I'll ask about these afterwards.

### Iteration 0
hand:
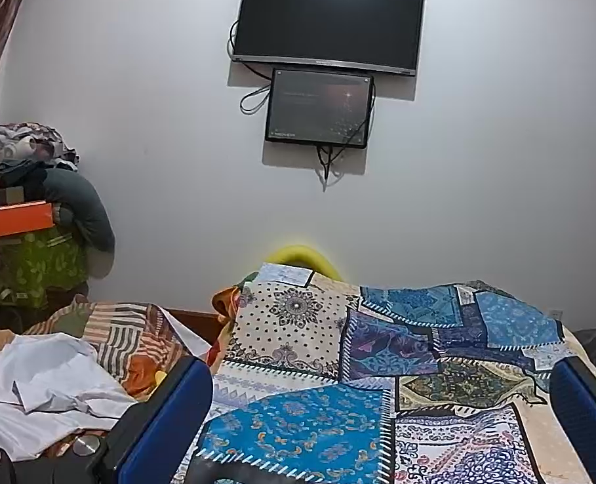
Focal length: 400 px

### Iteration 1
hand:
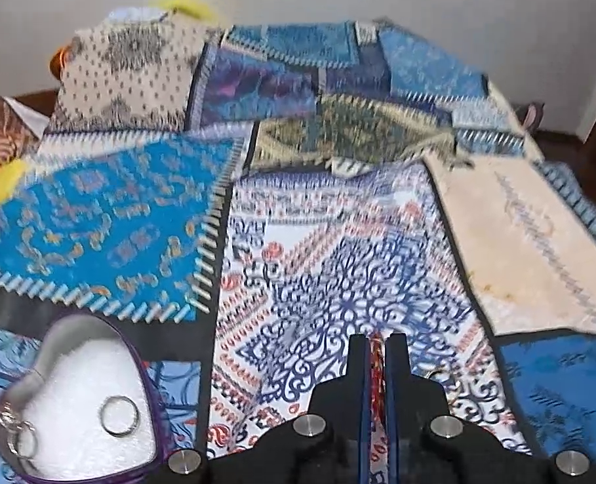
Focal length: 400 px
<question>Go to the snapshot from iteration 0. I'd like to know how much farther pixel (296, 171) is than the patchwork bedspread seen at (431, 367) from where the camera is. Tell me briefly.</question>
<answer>The gap is 0.96 meters.</answer>
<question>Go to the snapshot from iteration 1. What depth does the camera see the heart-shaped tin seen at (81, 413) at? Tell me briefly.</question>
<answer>The depth is 0.17 meters.</answer>

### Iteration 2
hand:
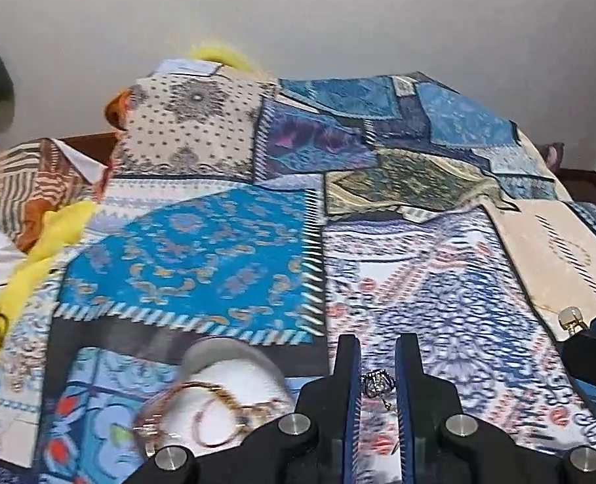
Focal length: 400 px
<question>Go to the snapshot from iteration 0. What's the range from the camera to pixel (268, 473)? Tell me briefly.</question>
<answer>Maybe 0.38 meters.</answer>
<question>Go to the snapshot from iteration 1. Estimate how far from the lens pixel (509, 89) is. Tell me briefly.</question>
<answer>1.62 meters from the camera.</answer>
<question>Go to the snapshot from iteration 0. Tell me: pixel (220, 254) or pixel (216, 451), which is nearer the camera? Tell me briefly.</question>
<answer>I'd say pixel (216, 451).</answer>
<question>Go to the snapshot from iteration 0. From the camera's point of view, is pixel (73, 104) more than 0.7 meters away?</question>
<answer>yes</answer>
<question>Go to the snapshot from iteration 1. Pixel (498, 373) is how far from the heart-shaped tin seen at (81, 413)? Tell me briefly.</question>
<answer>approx 0.22 meters</answer>
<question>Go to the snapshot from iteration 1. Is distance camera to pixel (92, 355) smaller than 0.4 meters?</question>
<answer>yes</answer>
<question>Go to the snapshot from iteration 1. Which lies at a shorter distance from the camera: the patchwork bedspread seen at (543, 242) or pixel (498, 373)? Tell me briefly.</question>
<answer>Pixel (498, 373).</answer>
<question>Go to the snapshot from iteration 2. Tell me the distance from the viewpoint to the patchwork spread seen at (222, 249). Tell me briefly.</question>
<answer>It's roughly 0.36 meters from the lens.</answer>
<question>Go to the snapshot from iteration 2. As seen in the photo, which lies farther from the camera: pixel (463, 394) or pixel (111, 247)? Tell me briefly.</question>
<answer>I'd go with pixel (111, 247).</answer>
